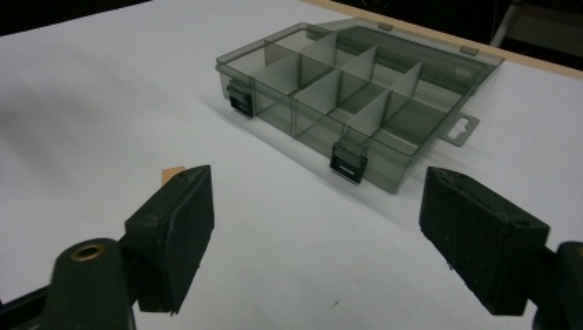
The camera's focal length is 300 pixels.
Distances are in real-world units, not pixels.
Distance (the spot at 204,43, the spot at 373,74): 224 mm
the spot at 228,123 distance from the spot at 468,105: 239 mm
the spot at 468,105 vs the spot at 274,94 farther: the spot at 468,105
